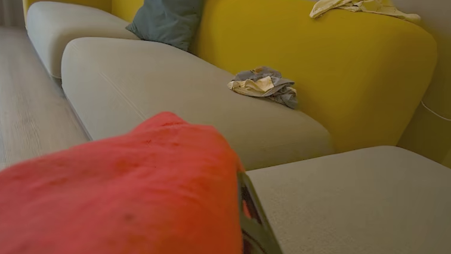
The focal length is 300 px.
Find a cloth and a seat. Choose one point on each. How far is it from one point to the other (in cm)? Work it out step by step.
Cloth: at (259, 82), depth: about 86.9 cm
Seat: at (61, 23), depth: about 143.5 cm
Difference in the image plane: about 97.5 cm
Depth difference = 143.5 - 86.9 = 56.6 cm
Distance = sqrt(difference in the image plane^2 + depth difference^2) = sqrt(97.5^2 + 56.6^2) = 112.7 cm
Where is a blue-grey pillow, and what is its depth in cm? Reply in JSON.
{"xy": [166, 18], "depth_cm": 139.4}
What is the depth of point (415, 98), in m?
0.88
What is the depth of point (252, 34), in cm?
111.5
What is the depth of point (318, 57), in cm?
90.2
